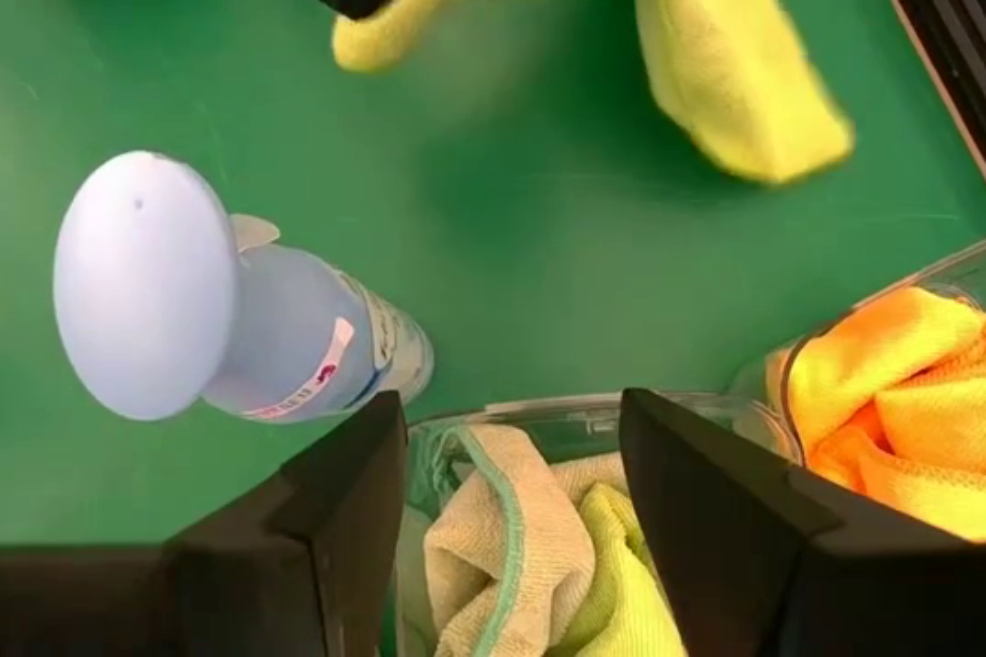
Input: What depth does the camera see the orange towel located at (915, 400) at? Answer in a sentence.
Output: The camera depth at the orange towel located at (915, 400) is 240 millimetres.
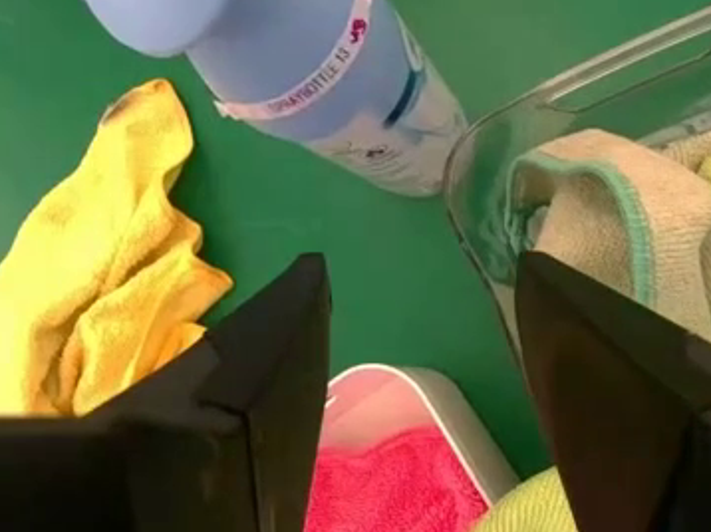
Input: What depth does the camera see the light-blue bottle located at (265, 2) at? Answer in a sentence.
Output: The camera depth at the light-blue bottle located at (265, 2) is 149 millimetres.
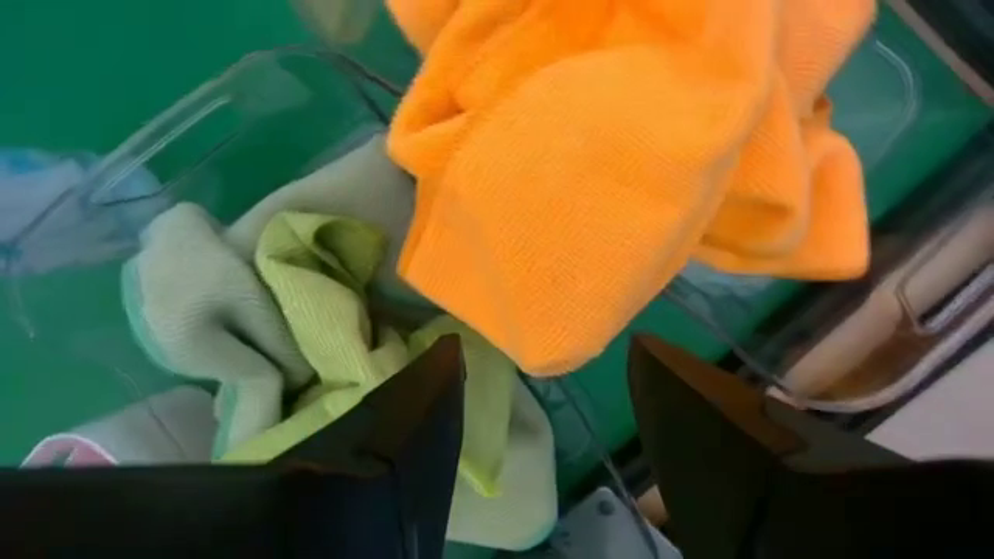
Input: What depth does the camera see the orange microfiber towel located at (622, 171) at? Answer in a sentence.
Output: The camera depth at the orange microfiber towel is 146 millimetres.
